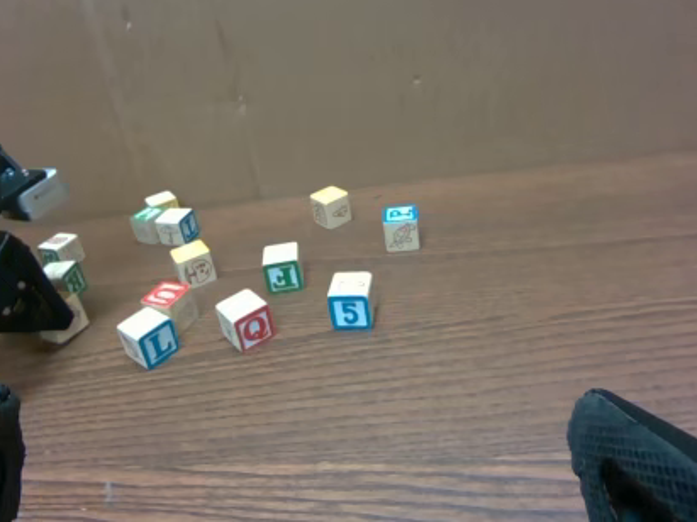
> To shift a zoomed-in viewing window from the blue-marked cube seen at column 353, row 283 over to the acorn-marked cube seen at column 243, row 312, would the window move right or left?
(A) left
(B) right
(A)
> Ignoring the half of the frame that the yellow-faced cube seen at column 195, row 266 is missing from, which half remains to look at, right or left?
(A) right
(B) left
(B)
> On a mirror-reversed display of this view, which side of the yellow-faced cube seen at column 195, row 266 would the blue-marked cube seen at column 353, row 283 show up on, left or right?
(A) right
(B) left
(B)
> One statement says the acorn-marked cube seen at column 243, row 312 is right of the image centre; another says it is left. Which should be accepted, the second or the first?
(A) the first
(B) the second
(B)
